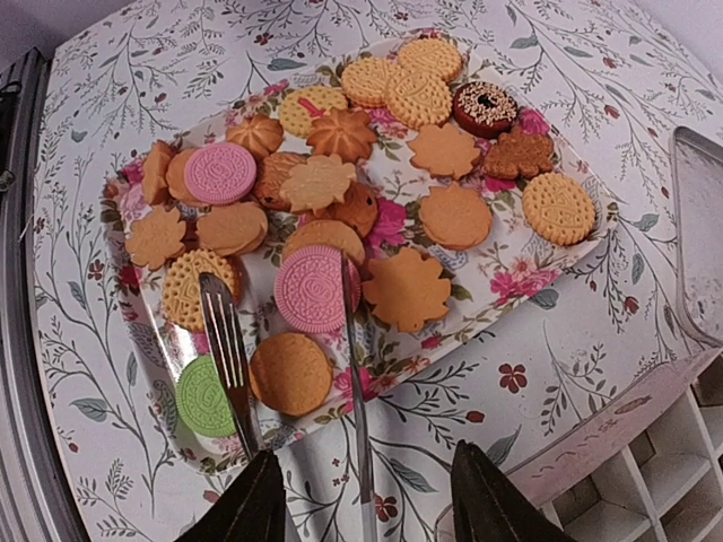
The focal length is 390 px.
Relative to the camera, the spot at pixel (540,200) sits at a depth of 208 millimeters.
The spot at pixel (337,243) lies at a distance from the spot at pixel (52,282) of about 217 millimeters.
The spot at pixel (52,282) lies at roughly 220 millimeters from the camera.
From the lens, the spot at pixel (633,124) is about 248 millimeters away.
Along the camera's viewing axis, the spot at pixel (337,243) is 204 millimeters out.
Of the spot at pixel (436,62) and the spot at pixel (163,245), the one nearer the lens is the spot at pixel (163,245).
